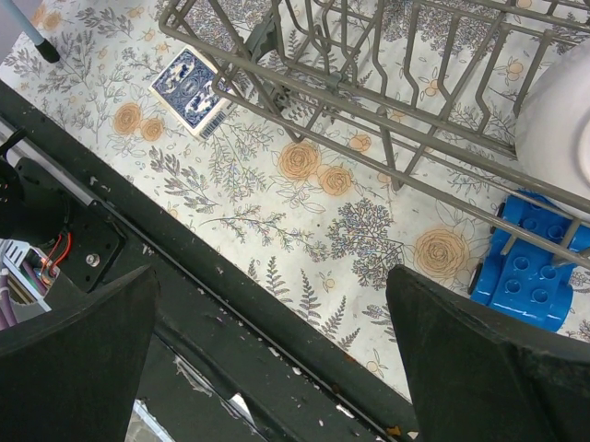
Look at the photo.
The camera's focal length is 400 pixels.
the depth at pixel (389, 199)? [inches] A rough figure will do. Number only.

13

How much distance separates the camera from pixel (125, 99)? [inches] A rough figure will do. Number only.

18

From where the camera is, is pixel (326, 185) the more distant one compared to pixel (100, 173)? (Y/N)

N

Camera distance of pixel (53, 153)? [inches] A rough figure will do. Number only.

19

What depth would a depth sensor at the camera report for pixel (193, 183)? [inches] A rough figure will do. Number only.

16

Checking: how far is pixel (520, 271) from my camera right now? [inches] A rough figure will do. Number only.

10

